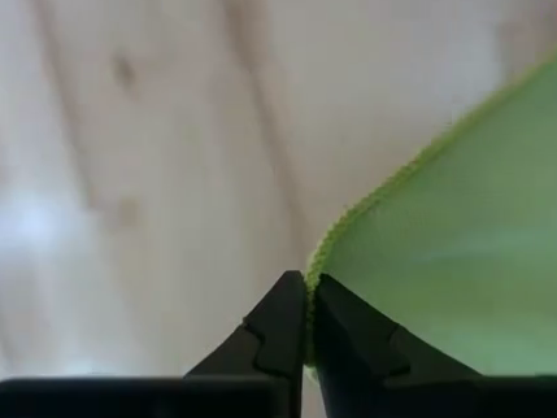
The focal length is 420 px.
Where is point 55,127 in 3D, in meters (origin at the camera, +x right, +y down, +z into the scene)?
(-0.126, -0.046, 0.234)

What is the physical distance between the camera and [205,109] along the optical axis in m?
0.21

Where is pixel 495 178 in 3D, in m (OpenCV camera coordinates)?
(0.087, -0.012, 0.171)

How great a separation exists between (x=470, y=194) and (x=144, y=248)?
16.4 cm

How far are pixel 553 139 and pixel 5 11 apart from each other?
283mm

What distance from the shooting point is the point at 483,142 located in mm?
174

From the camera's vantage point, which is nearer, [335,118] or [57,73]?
[335,118]

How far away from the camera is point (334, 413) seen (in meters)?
0.08

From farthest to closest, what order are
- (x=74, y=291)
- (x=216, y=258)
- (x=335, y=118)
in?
(x=74, y=291), (x=216, y=258), (x=335, y=118)

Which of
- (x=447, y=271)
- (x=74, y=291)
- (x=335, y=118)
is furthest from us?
(x=74, y=291)

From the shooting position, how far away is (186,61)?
0.21 metres

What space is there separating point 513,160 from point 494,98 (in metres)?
0.03

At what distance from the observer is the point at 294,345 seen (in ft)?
0.22

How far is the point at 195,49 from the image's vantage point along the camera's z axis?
0.21 m

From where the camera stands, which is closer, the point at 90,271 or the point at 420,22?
the point at 420,22

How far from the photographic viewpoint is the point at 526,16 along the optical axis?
0.17 m

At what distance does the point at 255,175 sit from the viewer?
207 millimetres

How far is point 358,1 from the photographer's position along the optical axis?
0.604 feet

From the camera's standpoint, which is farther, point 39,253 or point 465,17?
point 39,253

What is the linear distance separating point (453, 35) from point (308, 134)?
0.07 metres

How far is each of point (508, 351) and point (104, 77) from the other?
0.23 metres

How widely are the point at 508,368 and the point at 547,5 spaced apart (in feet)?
0.47

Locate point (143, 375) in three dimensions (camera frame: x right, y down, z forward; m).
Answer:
(-0.079, 0.097, 0.241)
